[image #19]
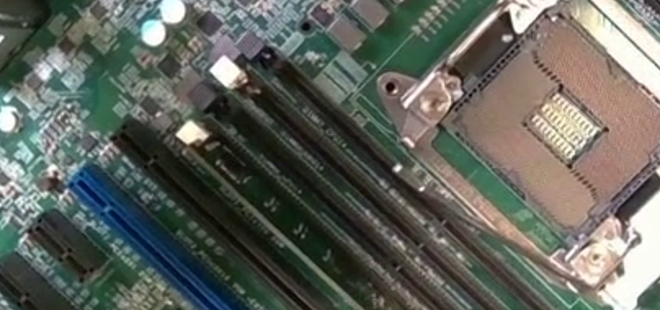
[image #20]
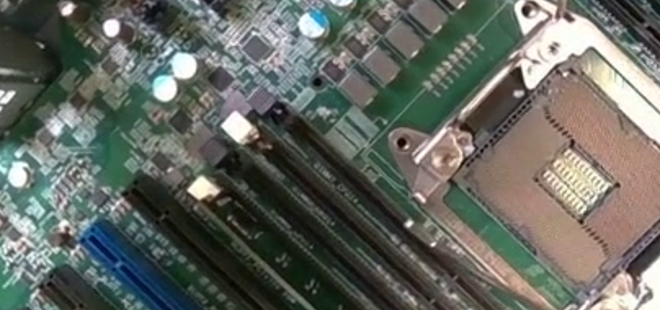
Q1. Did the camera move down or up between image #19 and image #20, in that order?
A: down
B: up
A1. B: up

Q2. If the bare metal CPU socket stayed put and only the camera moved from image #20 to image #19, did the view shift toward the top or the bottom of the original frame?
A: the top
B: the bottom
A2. B: the bottom

